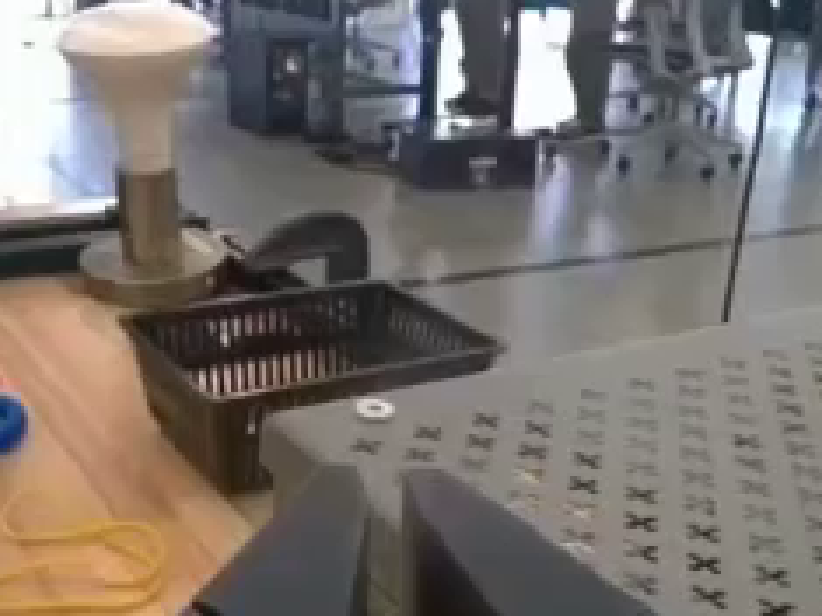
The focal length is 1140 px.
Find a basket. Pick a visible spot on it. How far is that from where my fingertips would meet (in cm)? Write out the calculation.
Where the fingertips would meet: at (405, 512), depth ≈ 10.9 cm
Basket: at (257, 355), depth ≈ 58.8 cm
Ahead = object depth − fingertip depth = 58.8 − 10.9 = 47.9 cm
Right of the fingertips ≈ -3.0 cm
Down from the fingertips ≈ 0.0 cm
Straight-line distance = √(ahead² + right² + down²) = √(47.9² + (-3.0)² + 0.0²) = 48.0 cm
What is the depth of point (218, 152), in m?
4.954
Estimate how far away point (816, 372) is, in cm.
28.8
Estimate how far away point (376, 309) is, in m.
0.612
